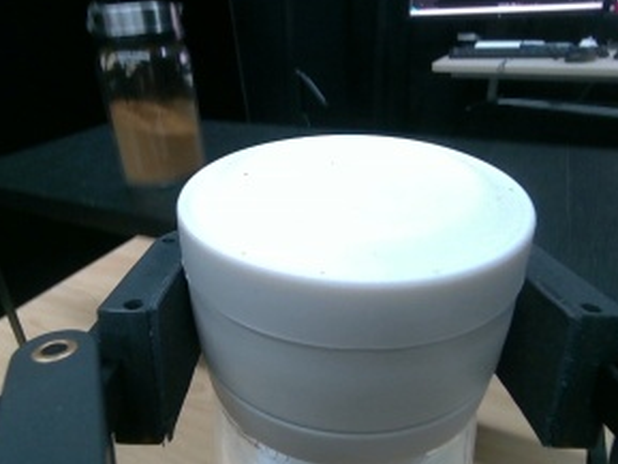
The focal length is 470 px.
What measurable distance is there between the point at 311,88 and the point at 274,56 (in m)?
0.175

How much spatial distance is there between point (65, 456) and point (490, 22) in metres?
2.069

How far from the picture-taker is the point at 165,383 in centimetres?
7.3

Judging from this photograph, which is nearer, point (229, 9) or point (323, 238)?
point (323, 238)

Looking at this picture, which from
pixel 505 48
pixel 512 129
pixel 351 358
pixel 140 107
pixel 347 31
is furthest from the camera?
pixel 347 31

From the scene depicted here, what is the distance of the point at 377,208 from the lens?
71 millimetres

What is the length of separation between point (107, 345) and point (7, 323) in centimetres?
48.4

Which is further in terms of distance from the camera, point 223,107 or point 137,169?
point 223,107

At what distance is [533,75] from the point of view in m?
1.364

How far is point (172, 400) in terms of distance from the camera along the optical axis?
0.252 feet

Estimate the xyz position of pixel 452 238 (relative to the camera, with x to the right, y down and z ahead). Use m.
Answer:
(0.020, 0.001, 0.064)

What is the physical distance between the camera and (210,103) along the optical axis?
146.0 cm

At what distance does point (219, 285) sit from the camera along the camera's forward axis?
6.4 cm

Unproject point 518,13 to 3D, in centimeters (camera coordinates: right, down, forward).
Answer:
(76.3, -79.5, 168.8)

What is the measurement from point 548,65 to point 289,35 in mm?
831

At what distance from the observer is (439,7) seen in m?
1.780

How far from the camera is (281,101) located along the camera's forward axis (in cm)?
168.9

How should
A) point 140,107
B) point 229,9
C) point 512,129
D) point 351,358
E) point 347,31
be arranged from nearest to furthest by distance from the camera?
1. point 351,358
2. point 140,107
3. point 512,129
4. point 229,9
5. point 347,31

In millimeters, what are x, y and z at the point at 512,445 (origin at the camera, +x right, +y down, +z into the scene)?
(149, 157, 346)

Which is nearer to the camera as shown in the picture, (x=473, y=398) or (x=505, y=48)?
(x=473, y=398)

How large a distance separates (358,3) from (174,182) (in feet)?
6.850

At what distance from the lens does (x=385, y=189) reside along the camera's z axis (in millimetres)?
77

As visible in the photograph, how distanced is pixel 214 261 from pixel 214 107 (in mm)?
1481
